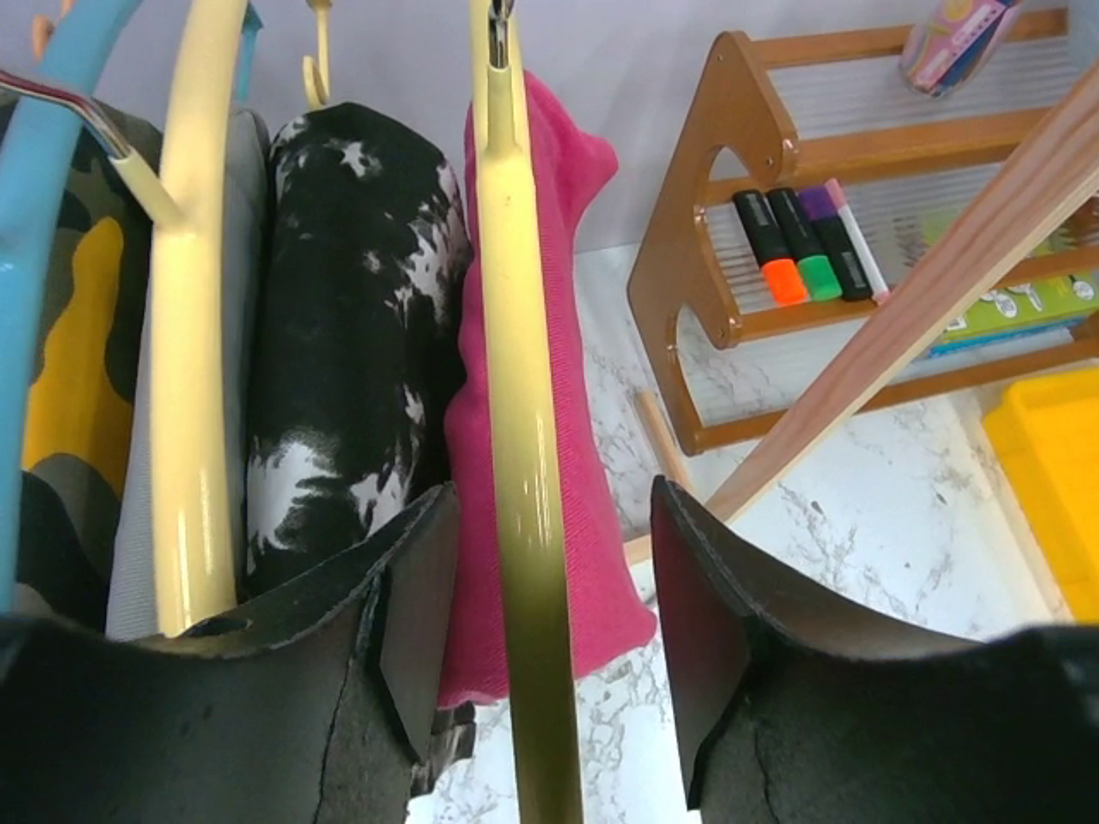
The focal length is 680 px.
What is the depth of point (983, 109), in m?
0.459
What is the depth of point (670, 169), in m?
0.526
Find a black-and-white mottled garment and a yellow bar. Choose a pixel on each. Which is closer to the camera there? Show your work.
Black-and-white mottled garment: at (356, 368), depth ≈ 21.3 cm
Yellow bar: at (521, 390), depth ≈ 11.4 cm
Depths: 11.4 < 21.3
Closer to the camera: yellow bar
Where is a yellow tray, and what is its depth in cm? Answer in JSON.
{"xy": [1048, 481], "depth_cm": 60.9}
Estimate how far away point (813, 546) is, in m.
0.615
